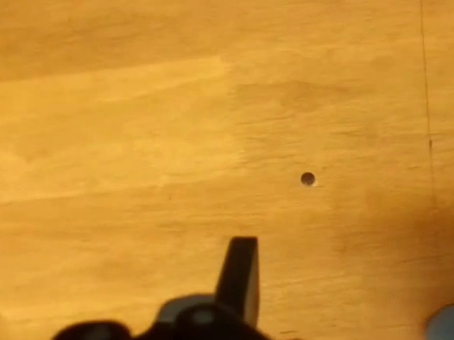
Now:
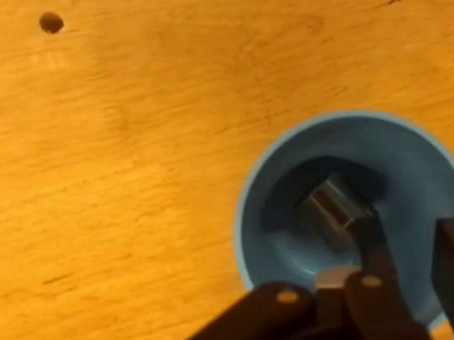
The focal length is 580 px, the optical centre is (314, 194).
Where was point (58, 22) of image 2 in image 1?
[312, 179]
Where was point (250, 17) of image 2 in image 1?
[439, 191]
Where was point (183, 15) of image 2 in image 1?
[394, 185]
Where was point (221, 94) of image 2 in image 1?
[409, 238]
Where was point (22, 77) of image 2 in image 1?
[285, 211]
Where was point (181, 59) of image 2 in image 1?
[387, 213]
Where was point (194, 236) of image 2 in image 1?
[376, 320]
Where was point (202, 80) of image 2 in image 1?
[399, 228]
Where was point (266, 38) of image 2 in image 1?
[447, 206]
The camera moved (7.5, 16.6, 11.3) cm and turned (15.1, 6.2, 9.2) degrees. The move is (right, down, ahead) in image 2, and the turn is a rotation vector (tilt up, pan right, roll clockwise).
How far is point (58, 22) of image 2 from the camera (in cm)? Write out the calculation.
Same point in image 1: (312, 179)
Lens distortion: small
Without the rotation = (312, 179) rotated by (-15.1, -6.2, -9.2) degrees = (258, 340)
Disparity in y = 340 - 22 = 318 px
Pixels from centre = 340 - 194 = 146 px
Depth = (focal length · move down - pixels from centre · move ahead) / disparity = (580 · 16.6 - 146 · 11.3) / 318 = (9628 - 1649.8) / 318 = 7978.2 / 318 = 25.1 cm
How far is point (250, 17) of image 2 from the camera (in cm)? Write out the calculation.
Same point in image 1: (439, 191)
Lens distortion: small
Without the rotation = (439, 191) rotated by (-15.1, -6.2, -9.2) degrees = (388, 330)
Disparity in y = 330 - 17 = 313 px
Pixels from centre = 330 - 194 = 136 px
Depth = (focal length · move down - pixels from centre · move ahead) / disparity = (580 · 16.6 - 136 · 11.3) / 313 = (9628 - 1536.8) / 313 = 8091.2 / 313 = 25.9 cm
